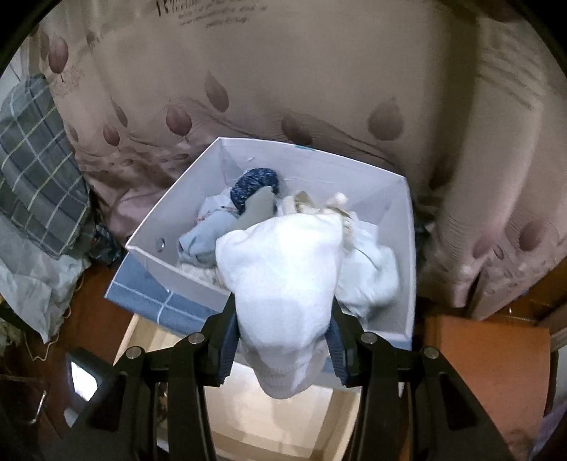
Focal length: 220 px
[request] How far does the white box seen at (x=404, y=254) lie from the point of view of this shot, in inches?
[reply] That's 8.4 in.
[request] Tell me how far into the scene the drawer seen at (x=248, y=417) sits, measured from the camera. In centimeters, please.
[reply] 29.6 cm from the camera.
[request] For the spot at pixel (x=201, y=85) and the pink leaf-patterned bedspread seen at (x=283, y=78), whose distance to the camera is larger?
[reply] The spot at pixel (x=201, y=85) is deeper.
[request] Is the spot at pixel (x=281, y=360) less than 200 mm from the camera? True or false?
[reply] True
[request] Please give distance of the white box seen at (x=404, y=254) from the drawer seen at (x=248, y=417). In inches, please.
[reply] Close to 14.6 in.
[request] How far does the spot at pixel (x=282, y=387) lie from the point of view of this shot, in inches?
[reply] It's roughly 3.9 in from the lens.
